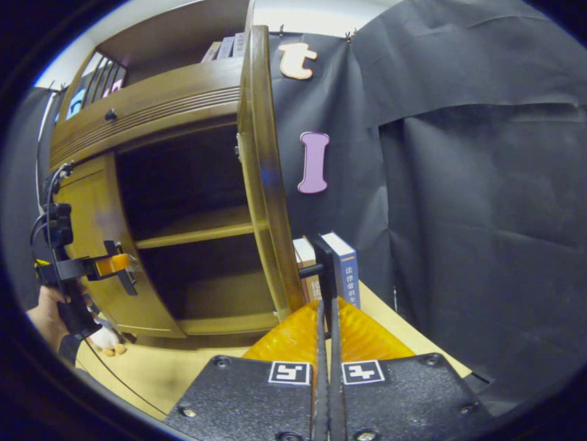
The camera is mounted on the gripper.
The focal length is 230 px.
When you look at this picture and think about how far things are from the camera, which would you say is nearer, the shelf at x=192, y=231 or pixel x=282, y=74? -> The shelf at x=192, y=231
Determine whether pixel x=501, y=214 is positioned at a distance of less than 18 centimeters from the camera. True or false? -> False
Which of pixel x=188, y=362 and pixel x=461, y=310 is at the greater distance from the camera? -> Pixel x=461, y=310
What's the length of the vector from pixel x=501, y=214 to the shelf at x=192, y=231? -> 74.3 centimeters
